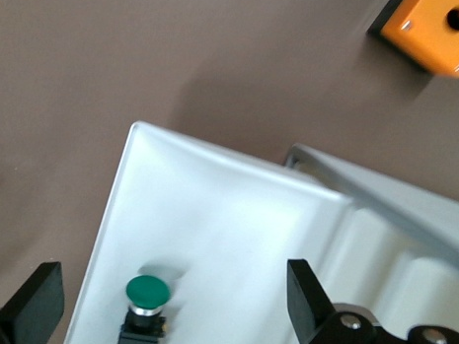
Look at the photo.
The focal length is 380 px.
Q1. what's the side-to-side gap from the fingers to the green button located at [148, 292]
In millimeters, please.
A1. left 30 mm

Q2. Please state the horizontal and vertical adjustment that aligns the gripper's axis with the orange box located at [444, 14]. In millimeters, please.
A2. right 226 mm / up 140 mm

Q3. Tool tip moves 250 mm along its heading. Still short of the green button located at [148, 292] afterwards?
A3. nope

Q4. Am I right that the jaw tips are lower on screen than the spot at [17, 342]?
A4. nope

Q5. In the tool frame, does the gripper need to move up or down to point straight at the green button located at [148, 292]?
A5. down

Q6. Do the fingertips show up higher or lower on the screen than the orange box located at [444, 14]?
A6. lower

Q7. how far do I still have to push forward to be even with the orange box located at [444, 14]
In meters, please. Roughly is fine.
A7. 0.18 m

